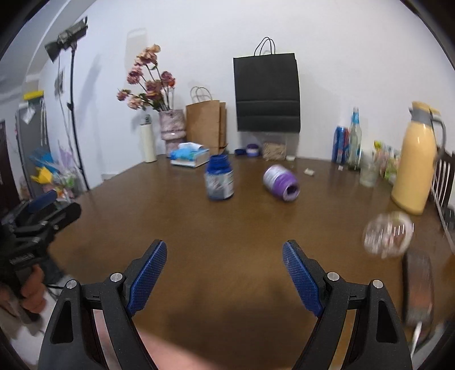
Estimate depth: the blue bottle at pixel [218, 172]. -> The camera is 38.2 centimetres from the blue bottle at pixel [218, 172].
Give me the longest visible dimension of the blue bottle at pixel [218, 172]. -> Around 10.2 centimetres, longest side.
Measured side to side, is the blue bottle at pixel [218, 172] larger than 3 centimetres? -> yes
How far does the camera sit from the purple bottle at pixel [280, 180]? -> Looks like 37.7 centimetres.
